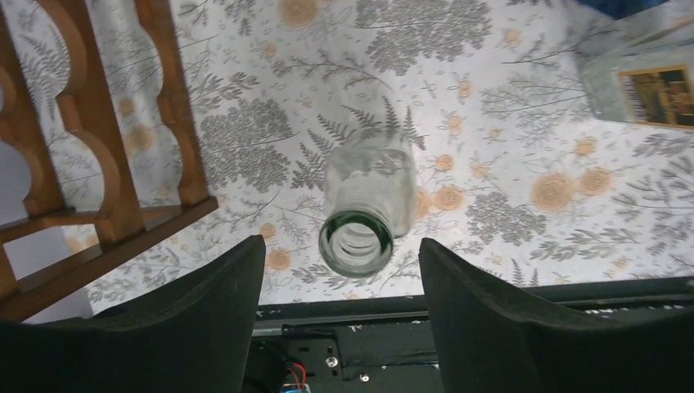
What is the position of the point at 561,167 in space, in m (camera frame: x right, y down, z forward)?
(0.219, -0.034, 0.361)

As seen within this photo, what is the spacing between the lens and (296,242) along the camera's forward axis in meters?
0.427

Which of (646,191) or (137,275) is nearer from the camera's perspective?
(646,191)

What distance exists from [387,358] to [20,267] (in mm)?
495

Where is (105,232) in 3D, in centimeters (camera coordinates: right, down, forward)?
(-19.5, 2.5, 27.9)

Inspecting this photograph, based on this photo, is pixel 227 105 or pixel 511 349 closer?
pixel 511 349

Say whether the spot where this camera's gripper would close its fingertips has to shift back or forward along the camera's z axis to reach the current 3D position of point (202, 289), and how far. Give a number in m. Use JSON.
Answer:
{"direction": "back", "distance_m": 0.060}

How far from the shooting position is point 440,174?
38.0 cm

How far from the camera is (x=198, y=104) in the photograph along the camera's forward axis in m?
0.398

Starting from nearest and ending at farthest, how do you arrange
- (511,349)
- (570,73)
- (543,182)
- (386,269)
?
(511,349), (570,73), (543,182), (386,269)

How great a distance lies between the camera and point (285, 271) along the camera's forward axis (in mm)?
440

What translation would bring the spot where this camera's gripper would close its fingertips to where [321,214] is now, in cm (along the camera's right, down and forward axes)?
(-3.0, -0.2, 26.3)

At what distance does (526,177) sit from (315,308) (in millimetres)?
293

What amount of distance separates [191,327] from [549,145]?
376mm

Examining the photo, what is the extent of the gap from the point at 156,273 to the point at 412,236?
34.1 cm

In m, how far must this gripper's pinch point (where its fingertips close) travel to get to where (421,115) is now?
0.255

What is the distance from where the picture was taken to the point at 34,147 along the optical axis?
0.423 meters

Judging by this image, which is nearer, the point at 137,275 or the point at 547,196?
the point at 547,196

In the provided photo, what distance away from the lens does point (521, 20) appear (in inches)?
13.03

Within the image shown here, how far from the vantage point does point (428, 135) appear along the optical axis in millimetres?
372

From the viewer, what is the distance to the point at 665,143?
34.1cm

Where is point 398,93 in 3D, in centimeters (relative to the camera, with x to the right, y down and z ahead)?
(5.2, -11.0, 36.5)

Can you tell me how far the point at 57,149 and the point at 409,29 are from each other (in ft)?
1.479

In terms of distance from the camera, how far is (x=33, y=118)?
42.2 cm

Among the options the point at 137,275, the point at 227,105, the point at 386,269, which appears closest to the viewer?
the point at 227,105

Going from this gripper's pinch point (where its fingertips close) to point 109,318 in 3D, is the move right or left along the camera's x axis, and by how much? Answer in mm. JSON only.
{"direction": "left", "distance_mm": 45}

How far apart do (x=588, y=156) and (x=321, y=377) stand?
411 mm
